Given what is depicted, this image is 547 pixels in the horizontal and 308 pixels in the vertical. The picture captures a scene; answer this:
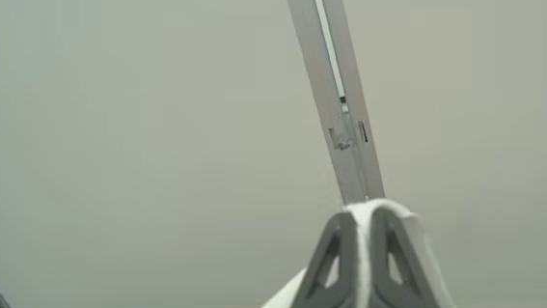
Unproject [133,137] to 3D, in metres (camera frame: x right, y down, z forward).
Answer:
(-0.248, -0.027, 0.911)

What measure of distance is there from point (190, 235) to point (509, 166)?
602 millimetres

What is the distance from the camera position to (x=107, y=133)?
930 millimetres

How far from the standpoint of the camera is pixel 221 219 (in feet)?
2.986

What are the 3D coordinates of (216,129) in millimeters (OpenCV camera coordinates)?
(-93, -39, 838)

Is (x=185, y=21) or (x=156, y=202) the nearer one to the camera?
(x=185, y=21)

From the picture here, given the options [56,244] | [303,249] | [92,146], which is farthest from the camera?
[56,244]

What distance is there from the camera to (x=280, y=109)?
778 millimetres

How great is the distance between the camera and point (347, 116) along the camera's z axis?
744 mm

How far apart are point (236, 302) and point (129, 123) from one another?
1.333ft

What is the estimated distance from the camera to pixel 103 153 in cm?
95.1

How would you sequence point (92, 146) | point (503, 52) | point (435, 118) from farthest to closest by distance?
1. point (92, 146)
2. point (435, 118)
3. point (503, 52)

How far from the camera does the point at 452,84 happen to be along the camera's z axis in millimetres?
661

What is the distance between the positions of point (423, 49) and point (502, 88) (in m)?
0.122

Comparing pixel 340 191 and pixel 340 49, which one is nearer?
pixel 340 49

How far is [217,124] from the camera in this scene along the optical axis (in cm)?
83.2

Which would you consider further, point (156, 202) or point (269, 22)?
point (156, 202)

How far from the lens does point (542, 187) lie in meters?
0.663

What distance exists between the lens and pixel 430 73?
669 millimetres

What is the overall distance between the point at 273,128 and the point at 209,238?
27.6 cm

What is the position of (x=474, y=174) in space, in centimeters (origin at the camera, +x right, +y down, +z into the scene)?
(30.8, 3.0, 69.8)

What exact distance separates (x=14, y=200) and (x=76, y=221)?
0.153 meters

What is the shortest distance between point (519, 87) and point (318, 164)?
33.0 cm
